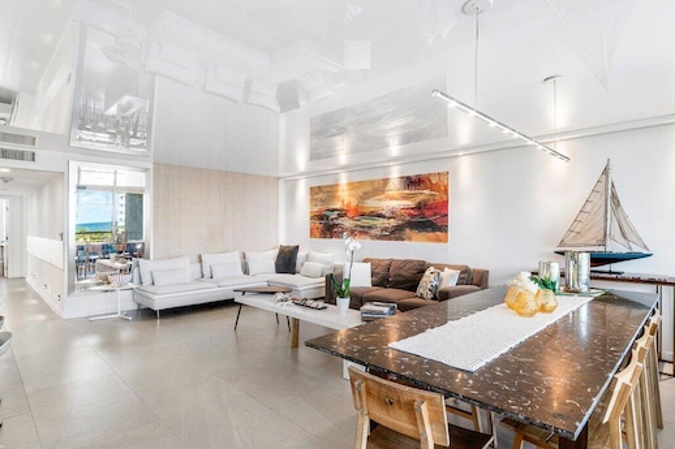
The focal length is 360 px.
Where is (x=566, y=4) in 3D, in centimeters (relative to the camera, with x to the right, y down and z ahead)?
(187, -179, 285)

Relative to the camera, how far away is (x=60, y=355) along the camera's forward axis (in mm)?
3848

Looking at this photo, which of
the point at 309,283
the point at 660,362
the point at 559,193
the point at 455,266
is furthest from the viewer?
the point at 309,283

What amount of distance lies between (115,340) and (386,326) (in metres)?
3.82

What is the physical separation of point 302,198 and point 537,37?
16.1ft

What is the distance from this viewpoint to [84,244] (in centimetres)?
565

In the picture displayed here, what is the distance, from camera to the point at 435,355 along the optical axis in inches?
54.7

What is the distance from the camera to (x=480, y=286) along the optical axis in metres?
4.37

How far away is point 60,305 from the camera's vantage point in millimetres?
5548

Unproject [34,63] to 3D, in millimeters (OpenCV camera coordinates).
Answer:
(-3794, -2032, 4967)

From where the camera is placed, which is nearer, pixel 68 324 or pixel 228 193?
pixel 68 324

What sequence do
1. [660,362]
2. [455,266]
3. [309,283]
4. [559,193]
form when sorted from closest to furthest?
[660,362] < [559,193] < [455,266] < [309,283]

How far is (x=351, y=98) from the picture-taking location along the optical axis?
5.46 meters

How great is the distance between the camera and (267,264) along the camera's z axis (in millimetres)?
7093

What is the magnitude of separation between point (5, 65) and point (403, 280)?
5853 mm

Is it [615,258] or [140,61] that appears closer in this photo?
[615,258]

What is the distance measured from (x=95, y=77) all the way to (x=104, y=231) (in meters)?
2.37

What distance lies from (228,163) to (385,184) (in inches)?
118

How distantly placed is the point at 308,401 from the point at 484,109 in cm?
370

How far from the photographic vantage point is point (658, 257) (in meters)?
3.31

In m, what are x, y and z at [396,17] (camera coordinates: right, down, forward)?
(0.60, -2.03, 3.57)

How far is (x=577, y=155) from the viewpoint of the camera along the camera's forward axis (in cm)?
383

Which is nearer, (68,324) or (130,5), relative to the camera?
(130,5)
